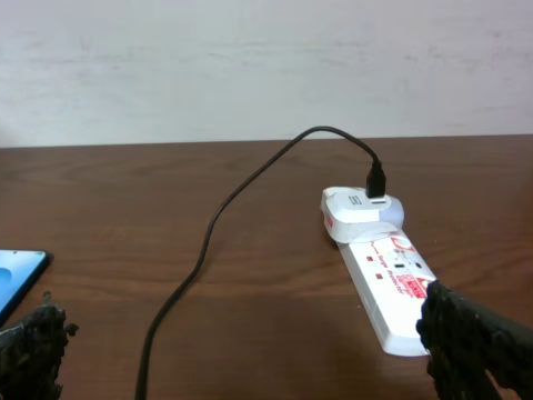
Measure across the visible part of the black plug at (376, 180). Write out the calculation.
Physical size ≈ 3.3 cm
Endpoints: (376, 161), (376, 197)
Size in pixels = 197 - 161 = 36 px
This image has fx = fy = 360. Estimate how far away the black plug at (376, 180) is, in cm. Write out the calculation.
Depth = focal length · physical size / size in pixels = 360 · 3.3 / 36 = 33.0 cm
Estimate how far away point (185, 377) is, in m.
0.26
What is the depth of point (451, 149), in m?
0.56
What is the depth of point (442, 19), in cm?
51.2
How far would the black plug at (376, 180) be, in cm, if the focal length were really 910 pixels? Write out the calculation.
Depth = focal length · physical size / size in pixels = 910 · 3.3 / 36 = 83.4 cm
